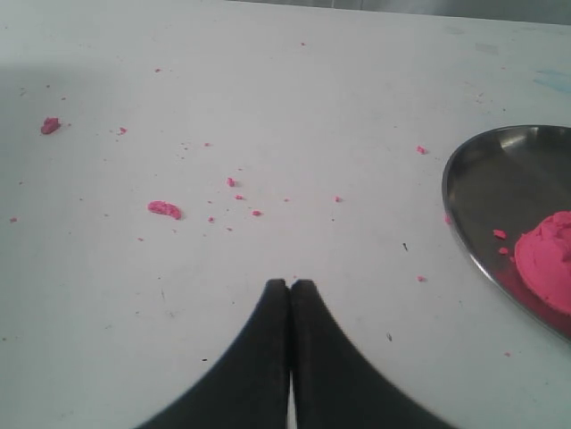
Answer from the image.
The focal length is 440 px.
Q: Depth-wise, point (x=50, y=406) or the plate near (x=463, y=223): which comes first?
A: Point (x=50, y=406) is the nearer one.
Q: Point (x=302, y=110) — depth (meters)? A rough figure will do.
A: About 0.43 m.
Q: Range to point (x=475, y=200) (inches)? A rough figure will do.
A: I'd estimate 14 in.
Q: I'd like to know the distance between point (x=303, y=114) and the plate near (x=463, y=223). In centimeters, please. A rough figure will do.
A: That's roughly 18 cm.
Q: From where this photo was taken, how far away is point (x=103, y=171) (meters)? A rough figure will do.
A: The depth is 0.34 m.
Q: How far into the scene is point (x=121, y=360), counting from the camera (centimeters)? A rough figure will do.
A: I'd say 23 cm.
